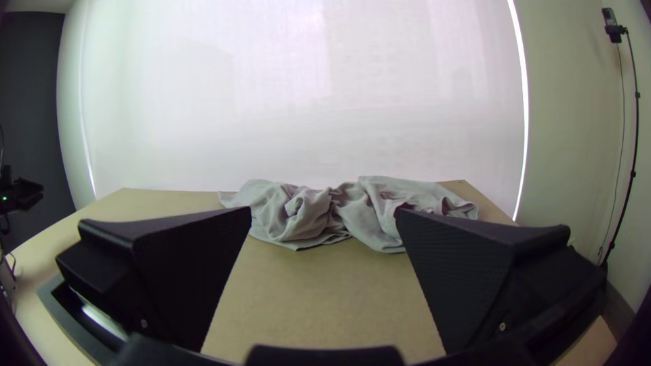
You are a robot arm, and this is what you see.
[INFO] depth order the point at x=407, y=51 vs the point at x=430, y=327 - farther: The point at x=407, y=51.
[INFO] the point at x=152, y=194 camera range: 61.1 centimeters.
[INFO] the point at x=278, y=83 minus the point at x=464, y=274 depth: 51.0 centimeters.
